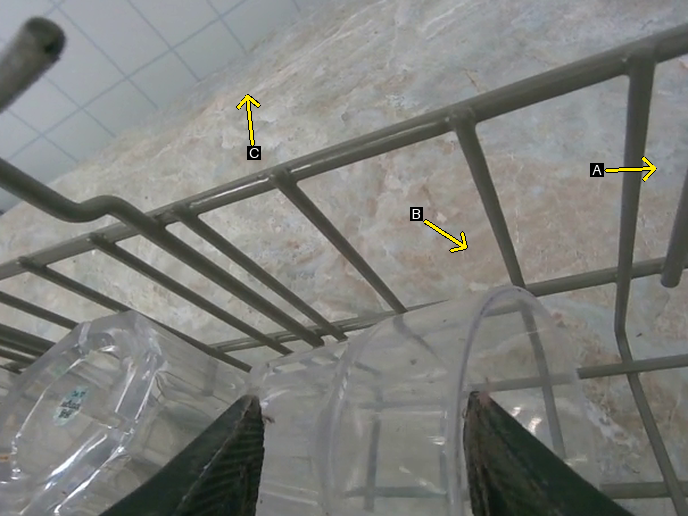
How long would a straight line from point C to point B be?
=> Approx. 11.9 inches.
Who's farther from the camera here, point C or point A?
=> Point C.
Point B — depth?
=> Approx. 10.0 inches.
